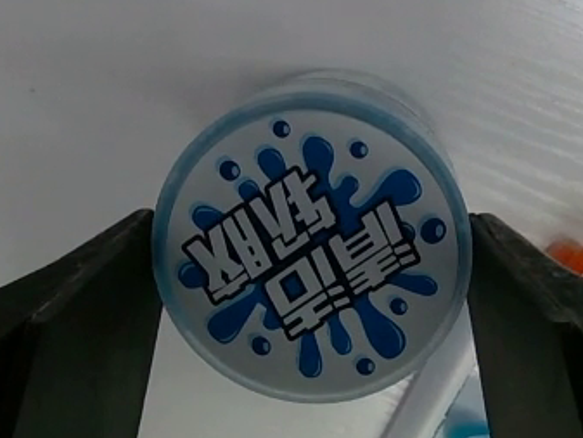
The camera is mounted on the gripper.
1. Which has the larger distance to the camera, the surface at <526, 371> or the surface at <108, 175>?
the surface at <108, 175>
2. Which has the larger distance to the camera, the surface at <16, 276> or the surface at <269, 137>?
the surface at <16, 276>
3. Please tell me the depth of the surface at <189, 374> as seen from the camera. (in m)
around 0.221 meters
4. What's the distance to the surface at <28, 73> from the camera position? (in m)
around 0.204 meters
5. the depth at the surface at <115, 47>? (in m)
around 0.197 meters
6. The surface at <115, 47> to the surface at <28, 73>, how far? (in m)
around 0.028 meters
